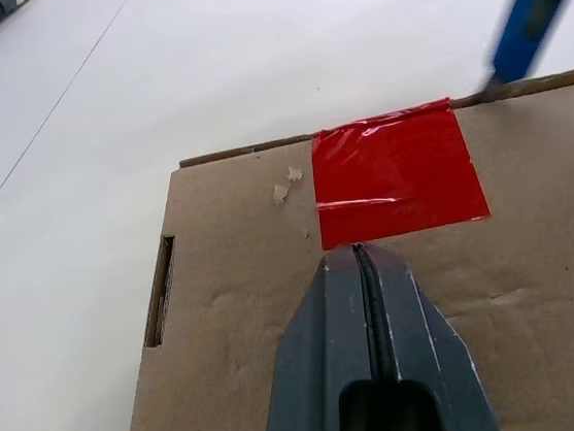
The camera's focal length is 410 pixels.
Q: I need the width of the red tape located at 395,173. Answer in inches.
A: roughly 1.8 inches
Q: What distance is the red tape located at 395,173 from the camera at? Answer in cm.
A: roughly 11.9 centimetres
